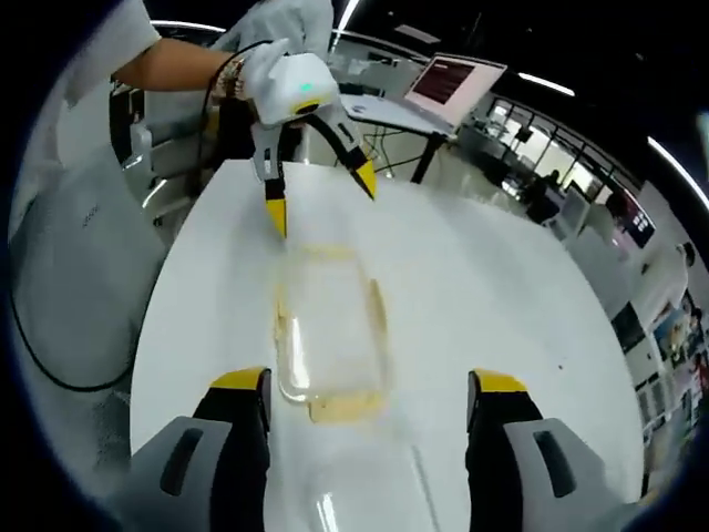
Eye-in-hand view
Q: Please tell me the depth of the surface at 533,132 as seen from the camera. Answer in cm. Just the number.
A: 322.2
Q: Please tell me the depth of the surface at 442,343 as seen from the camera. Answer in cm. Just the number.
A: 25.6
Q: Please tell me the depth of the surface at 481,116 as seen from the camera. Answer in cm. Just the number.
A: 391.7
Q: Please tell me the depth of the surface at 223,356 as seen from the camera. Answer in cm. Just the number.
A: 17.5
